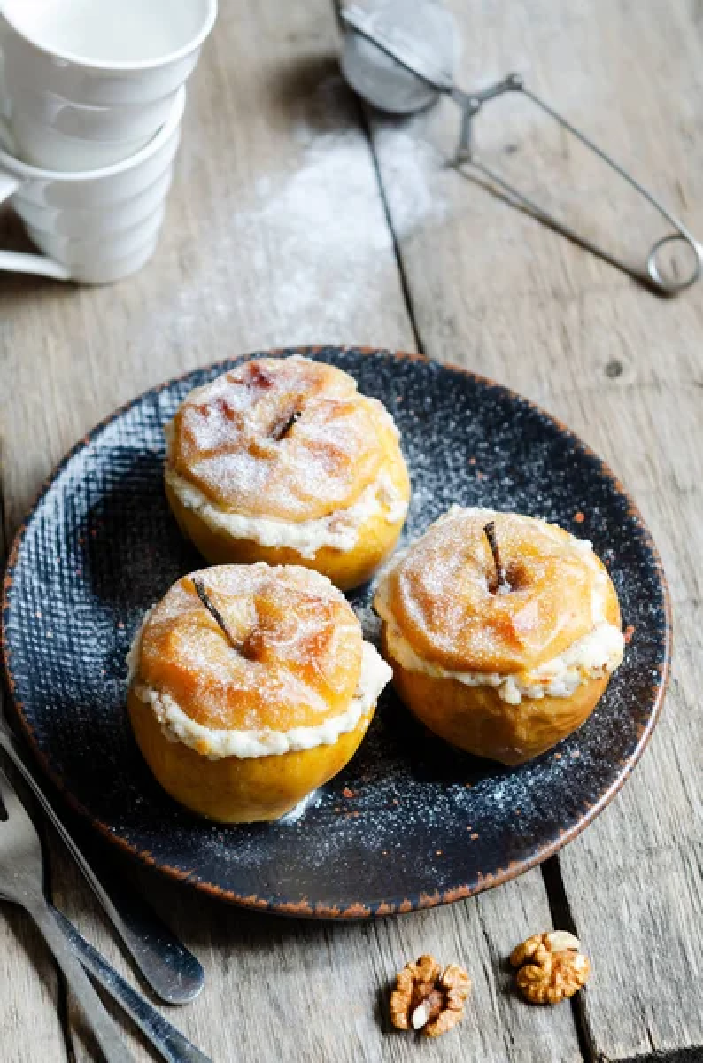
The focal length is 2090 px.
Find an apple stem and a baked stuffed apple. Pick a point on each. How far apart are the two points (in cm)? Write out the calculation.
Apple stem: pixel (496, 560), depth ≈ 61.6 cm
Baked stuffed apple: pixel (250, 690), depth ≈ 58.7 cm
Difference in the image plane ≈ 8.0 cm
Depth difference = 61.6 - 58.7 = 2.9 cm
Distance = √(difference in the image plane² + depth difference²) = √(8.0² + 2.9²) = 8.5 cm
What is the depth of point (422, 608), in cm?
61.4
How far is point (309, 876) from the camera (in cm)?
60.8
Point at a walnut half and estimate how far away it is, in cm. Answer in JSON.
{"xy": [429, 996], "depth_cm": 62.0}
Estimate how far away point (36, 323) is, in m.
0.752
